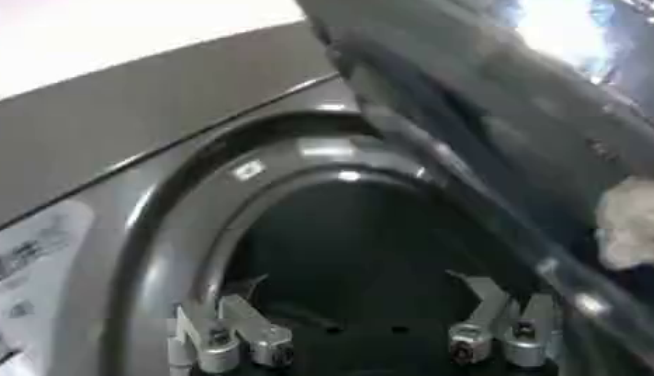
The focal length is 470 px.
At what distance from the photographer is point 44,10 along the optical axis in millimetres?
1736

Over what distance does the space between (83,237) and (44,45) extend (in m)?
1.542

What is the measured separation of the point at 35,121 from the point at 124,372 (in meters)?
0.265

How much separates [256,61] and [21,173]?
0.335m

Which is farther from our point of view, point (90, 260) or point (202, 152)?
point (202, 152)

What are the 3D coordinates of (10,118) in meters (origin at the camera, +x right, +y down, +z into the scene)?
(-0.305, -0.067, 0.451)

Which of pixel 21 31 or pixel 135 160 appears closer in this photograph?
pixel 135 160

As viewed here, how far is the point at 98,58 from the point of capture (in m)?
1.677

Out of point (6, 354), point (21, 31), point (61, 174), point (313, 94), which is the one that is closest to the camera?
point (6, 354)

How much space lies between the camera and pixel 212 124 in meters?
0.541

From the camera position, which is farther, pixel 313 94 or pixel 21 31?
pixel 21 31

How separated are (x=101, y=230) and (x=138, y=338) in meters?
0.105

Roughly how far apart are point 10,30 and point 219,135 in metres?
1.544

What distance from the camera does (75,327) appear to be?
36.2cm

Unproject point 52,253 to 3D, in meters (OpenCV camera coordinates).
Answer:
(-0.228, 0.054, 0.391)

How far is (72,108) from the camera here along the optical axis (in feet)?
1.585

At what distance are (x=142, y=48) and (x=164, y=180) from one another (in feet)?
4.988

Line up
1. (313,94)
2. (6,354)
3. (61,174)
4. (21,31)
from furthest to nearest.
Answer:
1. (21,31)
2. (313,94)
3. (61,174)
4. (6,354)

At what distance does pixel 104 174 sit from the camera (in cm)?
45.1

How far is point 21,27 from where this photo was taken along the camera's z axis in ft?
5.401

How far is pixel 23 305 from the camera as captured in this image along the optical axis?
359 mm

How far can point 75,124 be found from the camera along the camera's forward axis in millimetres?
473

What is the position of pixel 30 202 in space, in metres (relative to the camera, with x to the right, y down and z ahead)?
(-0.259, 0.013, 0.409)
